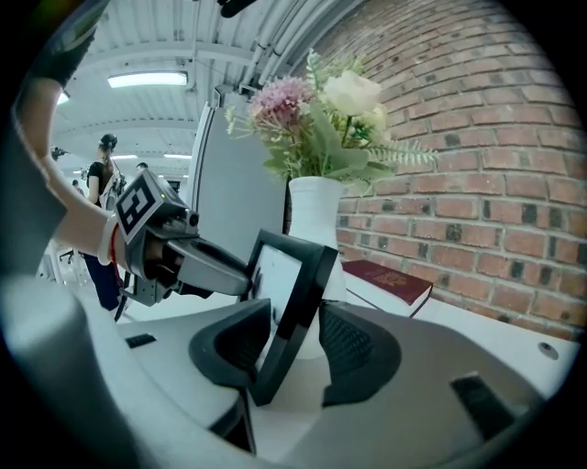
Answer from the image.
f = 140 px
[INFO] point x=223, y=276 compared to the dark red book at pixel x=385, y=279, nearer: Point x=223, y=276
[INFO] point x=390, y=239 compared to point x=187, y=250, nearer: Point x=187, y=250
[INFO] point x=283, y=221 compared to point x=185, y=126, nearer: Point x=283, y=221
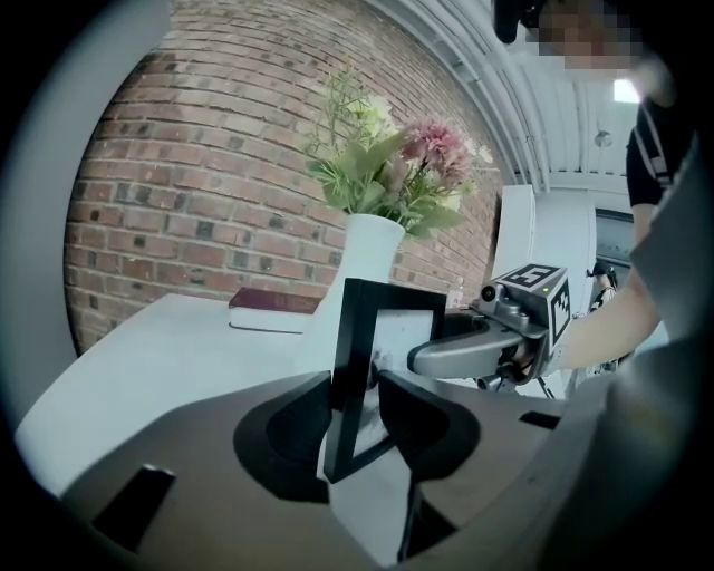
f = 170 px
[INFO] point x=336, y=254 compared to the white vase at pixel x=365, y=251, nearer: The white vase at pixel x=365, y=251
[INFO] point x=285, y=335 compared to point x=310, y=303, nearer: Point x=285, y=335
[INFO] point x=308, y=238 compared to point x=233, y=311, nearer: Point x=233, y=311
